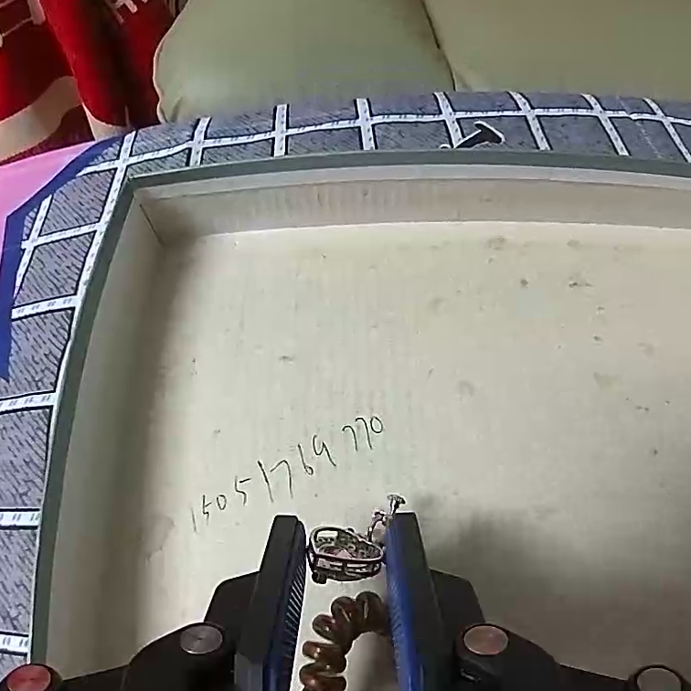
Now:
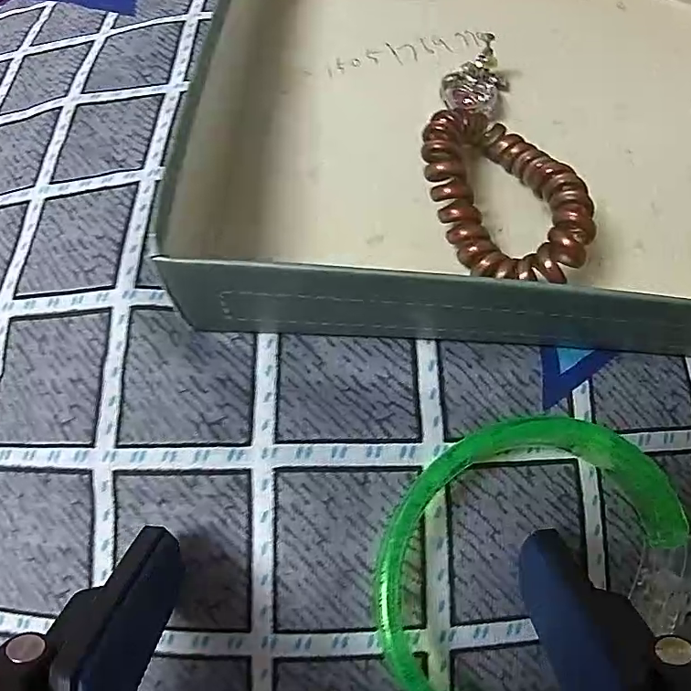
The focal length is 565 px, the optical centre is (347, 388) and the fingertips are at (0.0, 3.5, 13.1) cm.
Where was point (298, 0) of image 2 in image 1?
[163, 379]
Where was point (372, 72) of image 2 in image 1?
[240, 516]
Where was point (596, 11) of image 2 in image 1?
[540, 307]
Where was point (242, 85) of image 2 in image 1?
[104, 537]
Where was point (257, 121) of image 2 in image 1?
[124, 597]
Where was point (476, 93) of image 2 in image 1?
[360, 561]
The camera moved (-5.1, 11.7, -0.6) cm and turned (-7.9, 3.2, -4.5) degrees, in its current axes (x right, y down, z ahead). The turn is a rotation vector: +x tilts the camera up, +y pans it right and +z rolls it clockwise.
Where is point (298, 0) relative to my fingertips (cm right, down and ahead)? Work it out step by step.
In image 1: (163, 379)
Lens distortion: too large to triangulate
Depth ≈ 18.2 cm
Right of the camera ≈ -1.9 cm
Down from the camera ≈ -15.1 cm
Offset = (right, down, depth) - fingertips = (-1.9, -15.1, 18.2) - (0.0, 3.5, 13.1) = (-1.9, -18.6, 5.1) cm
Would closing now pinch that exact spot? no
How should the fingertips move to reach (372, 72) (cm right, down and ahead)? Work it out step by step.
In image 1: (240, 516)
Lens distortion: too large to triangulate
Depth ≈ 16.7 cm
Right of the camera ≈ 0.8 cm
Down from the camera ≈ -10.5 cm
Offset = (right, down, depth) - fingertips = (0.8, -10.5, 16.7) - (0.0, 3.5, 13.1) = (0.8, -14.0, 3.6) cm
Would closing now pinch that exact spot? no
